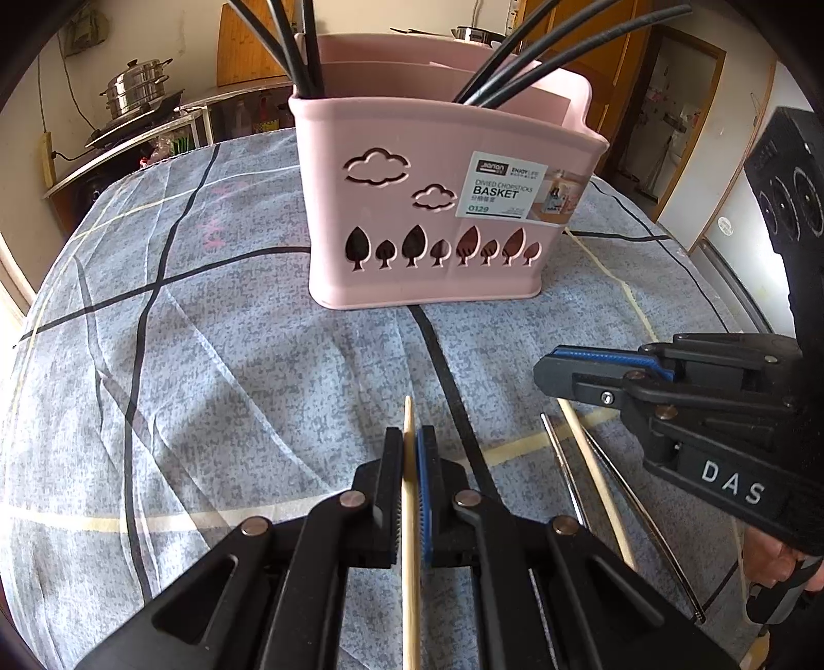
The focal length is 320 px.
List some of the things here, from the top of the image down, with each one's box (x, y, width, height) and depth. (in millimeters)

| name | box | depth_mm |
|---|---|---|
| pink plastic chopstick basket | [290, 35, 318, 274] | 123 |
| metal chopstick | [540, 413, 51, 116] | 114 |

